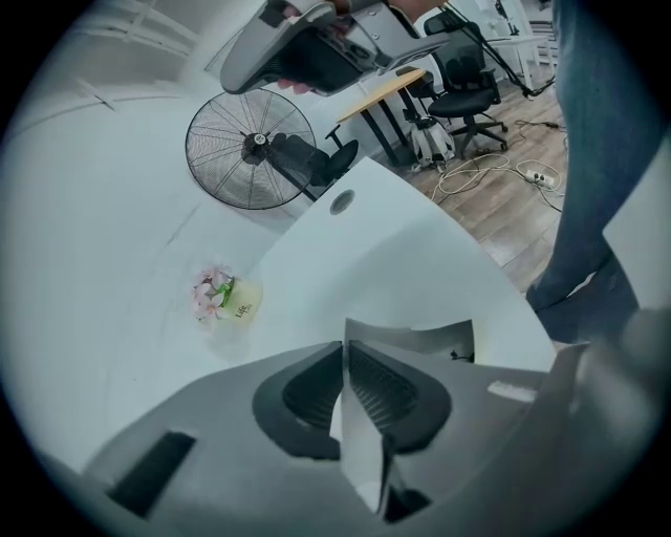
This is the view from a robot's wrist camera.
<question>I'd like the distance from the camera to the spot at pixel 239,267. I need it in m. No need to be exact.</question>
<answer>0.58 m</answer>
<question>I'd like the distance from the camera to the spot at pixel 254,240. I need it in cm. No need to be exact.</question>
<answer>72 cm</answer>
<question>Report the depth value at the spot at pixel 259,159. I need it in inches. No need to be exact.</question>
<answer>30 in</answer>
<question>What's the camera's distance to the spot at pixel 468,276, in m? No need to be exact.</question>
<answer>0.12 m</answer>
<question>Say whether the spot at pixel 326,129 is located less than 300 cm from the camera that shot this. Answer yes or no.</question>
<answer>Yes</answer>
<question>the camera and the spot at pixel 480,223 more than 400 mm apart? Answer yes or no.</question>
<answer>Yes</answer>
